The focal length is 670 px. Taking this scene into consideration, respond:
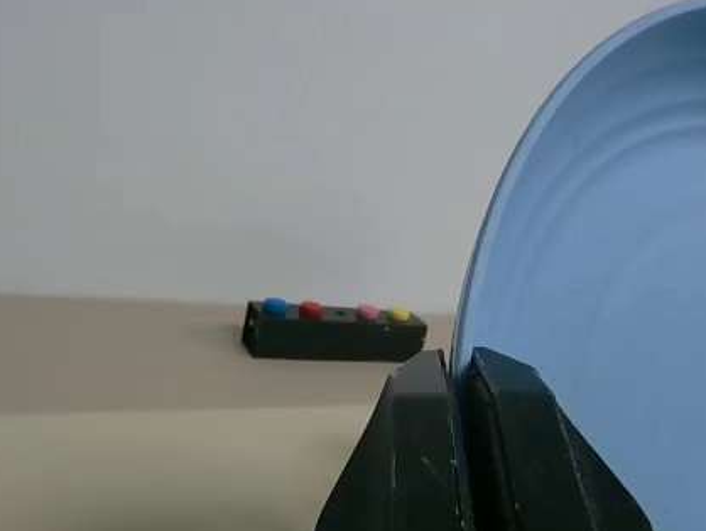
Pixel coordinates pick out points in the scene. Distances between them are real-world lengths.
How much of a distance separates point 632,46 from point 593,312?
0.051 m

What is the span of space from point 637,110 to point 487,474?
9.6 cm

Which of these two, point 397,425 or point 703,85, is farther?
point 703,85

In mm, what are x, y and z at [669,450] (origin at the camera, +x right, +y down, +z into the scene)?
(62, 36, 124)

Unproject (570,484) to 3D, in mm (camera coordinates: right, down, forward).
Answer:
(22, 22, 65)

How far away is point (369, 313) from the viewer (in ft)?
1.925

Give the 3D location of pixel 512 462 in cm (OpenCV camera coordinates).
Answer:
(1.6, 2.0, 6.7)

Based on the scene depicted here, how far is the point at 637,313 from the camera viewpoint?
0.131 meters

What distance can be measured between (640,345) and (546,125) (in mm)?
49

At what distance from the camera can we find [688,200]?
0.467 feet

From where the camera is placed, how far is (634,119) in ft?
0.451

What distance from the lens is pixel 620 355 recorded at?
127 mm

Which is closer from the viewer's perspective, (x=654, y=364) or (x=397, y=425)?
(x=397, y=425)

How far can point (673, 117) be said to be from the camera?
0.143 m

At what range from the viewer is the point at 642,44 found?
0.423ft

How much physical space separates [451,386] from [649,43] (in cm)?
8.7

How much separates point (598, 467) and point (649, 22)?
0.095 meters

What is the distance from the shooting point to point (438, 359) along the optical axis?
0.089 metres

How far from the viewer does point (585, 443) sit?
0.230 feet

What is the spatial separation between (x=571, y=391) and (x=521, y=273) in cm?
2.4
